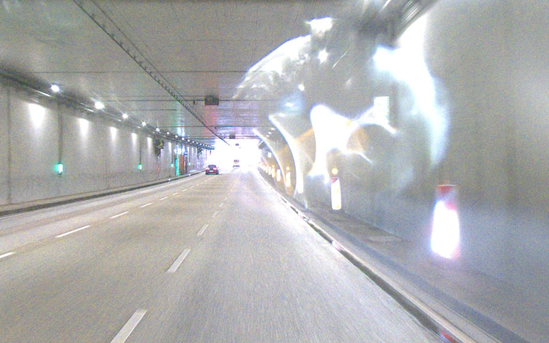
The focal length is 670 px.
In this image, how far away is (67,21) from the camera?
1702cm

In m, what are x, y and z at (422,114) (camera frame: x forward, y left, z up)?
(12.89, -2.82, 1.05)

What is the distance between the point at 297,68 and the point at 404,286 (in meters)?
16.8

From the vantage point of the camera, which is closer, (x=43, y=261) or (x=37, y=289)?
(x=37, y=289)

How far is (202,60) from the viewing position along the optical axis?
76.3ft

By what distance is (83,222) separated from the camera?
19.9m

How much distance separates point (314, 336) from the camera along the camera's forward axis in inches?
253

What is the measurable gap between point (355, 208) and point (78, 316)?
14.6m

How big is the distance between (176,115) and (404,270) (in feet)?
130

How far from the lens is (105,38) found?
19.2 meters

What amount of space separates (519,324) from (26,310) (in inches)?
203

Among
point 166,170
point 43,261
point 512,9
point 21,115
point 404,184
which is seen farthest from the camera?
point 166,170

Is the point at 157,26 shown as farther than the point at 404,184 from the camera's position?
Yes

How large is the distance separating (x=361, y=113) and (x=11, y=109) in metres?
14.3

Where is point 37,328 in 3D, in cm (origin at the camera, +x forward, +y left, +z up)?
(664, 235, -148)

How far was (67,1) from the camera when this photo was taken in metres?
14.9

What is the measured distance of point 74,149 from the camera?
116 feet

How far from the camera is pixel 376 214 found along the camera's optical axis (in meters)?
17.6

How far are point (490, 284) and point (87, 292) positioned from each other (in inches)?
200

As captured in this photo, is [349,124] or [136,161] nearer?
[349,124]

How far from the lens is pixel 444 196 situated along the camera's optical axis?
1020 centimetres

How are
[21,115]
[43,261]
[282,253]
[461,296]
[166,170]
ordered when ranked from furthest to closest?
[166,170], [21,115], [282,253], [43,261], [461,296]

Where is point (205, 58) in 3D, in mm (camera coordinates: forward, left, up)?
(23006, 2351, 3677)
